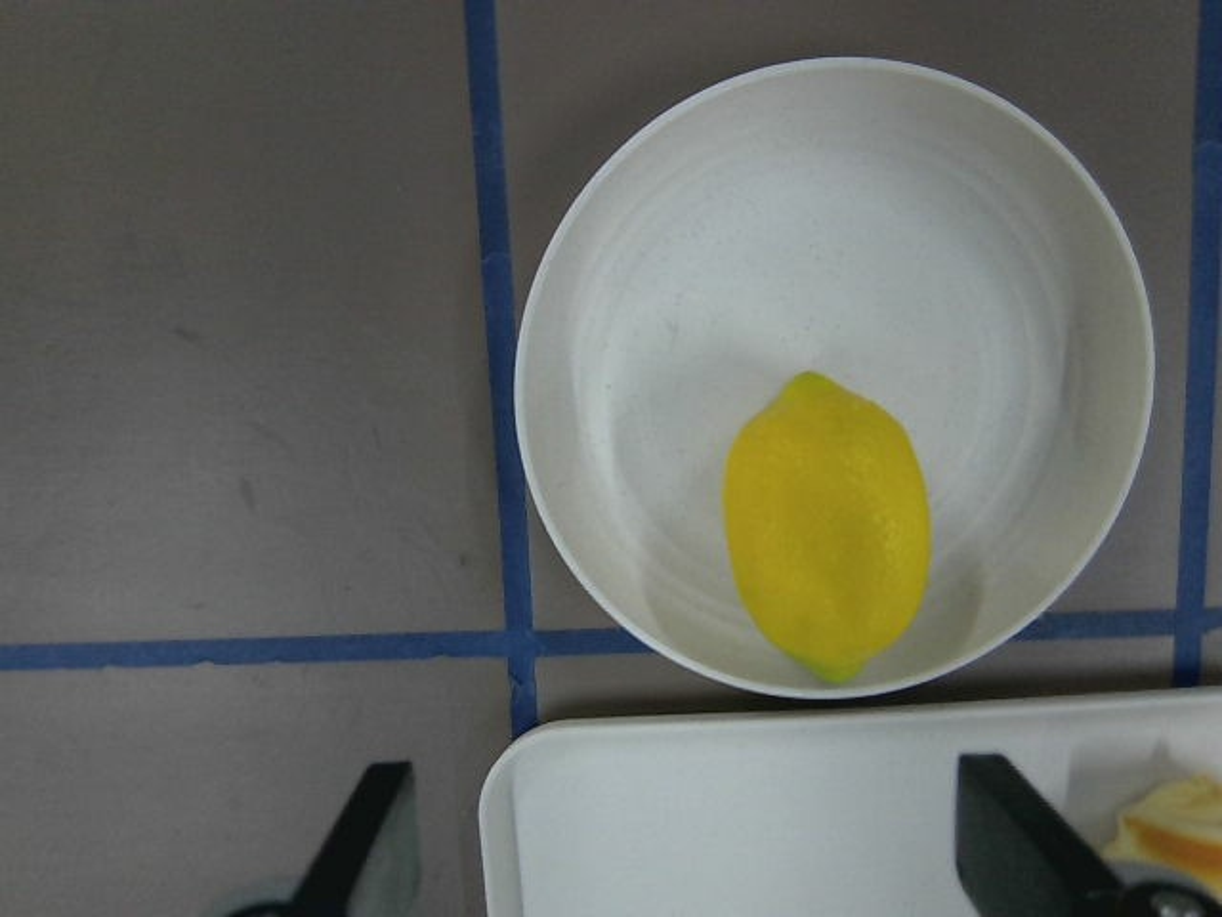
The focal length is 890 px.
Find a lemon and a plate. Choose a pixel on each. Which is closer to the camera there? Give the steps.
Lemon: pixel (825, 522), depth ≈ 24.7 cm
Plate: pixel (764, 251), depth ≈ 29.2 cm
Compare the depths: 24.7 < 29.2
Closer: lemon
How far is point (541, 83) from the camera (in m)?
0.29
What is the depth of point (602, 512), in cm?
30.1
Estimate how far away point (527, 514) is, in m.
0.31
